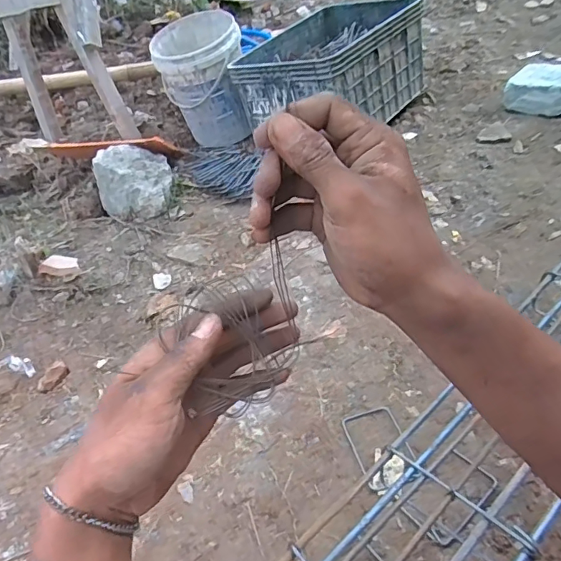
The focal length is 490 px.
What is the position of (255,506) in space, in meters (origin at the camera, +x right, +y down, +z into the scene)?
(-0.041, 0.373, 0.811)

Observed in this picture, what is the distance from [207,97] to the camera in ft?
5.67

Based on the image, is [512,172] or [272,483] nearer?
[272,483]

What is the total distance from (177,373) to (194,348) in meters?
0.02

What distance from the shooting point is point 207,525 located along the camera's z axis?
0.81 metres

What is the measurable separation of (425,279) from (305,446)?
2.370 ft

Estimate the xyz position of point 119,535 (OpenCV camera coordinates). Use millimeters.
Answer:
(-83, 131, 252)

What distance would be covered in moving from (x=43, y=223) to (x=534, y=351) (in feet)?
5.13

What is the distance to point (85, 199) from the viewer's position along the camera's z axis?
5.237 feet

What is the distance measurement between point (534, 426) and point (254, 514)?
0.63 m

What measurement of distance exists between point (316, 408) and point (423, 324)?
714 mm

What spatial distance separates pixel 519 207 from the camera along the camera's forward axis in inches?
50.71

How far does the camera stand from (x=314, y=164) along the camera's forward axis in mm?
238

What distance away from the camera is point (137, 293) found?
4.114 feet

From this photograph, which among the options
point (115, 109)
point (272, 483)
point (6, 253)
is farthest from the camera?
point (115, 109)

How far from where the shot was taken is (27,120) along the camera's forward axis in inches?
89.84

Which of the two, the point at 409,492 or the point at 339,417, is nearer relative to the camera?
the point at 409,492

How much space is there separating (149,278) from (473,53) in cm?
173.9

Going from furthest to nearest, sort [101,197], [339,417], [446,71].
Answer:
1. [446,71]
2. [101,197]
3. [339,417]

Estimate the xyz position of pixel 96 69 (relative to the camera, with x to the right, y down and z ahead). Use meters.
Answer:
(-0.651, -0.745, 1.734)

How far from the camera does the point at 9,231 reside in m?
1.55

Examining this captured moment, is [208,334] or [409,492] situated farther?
[409,492]

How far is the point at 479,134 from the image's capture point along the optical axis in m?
1.59
